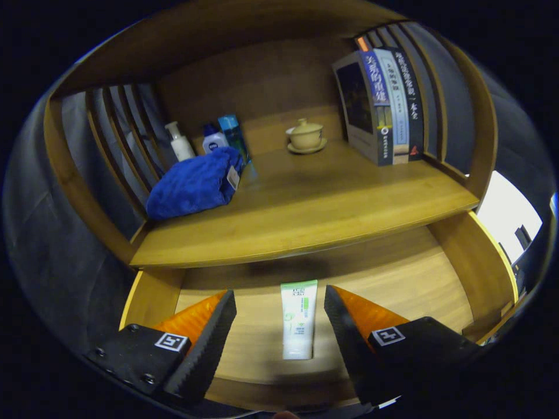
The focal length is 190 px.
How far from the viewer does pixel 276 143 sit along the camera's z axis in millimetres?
601

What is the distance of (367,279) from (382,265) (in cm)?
4.4

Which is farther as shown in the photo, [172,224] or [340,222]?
[172,224]

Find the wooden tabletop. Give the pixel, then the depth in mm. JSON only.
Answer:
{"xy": [307, 215], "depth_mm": 264}

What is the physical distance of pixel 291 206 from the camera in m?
0.291

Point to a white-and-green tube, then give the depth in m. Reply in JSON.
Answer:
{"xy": [299, 319], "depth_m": 0.234}

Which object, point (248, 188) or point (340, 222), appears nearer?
point (340, 222)

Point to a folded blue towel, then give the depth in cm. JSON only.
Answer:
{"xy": [194, 183], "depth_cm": 34.1}

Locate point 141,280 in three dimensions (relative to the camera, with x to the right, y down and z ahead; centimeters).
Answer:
(-23.6, 13.7, 24.2)

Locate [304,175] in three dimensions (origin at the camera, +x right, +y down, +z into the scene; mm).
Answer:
(50, -79, 379)

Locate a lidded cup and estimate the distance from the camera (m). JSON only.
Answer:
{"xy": [306, 136], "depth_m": 0.470}

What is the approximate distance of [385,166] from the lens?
1.119 ft

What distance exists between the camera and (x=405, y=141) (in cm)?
30.2

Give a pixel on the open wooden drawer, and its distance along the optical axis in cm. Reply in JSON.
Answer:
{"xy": [418, 279], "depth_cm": 23.9}

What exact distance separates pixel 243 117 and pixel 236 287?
0.552 m

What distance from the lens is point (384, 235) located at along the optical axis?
0.672ft

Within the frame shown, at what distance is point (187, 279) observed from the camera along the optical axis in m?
0.357

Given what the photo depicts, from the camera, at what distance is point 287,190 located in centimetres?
34.1

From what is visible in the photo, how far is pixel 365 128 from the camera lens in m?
0.348

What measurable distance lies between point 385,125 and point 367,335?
37.2 cm

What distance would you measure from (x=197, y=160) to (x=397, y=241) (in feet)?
1.658

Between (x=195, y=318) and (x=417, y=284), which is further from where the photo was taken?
(x=417, y=284)
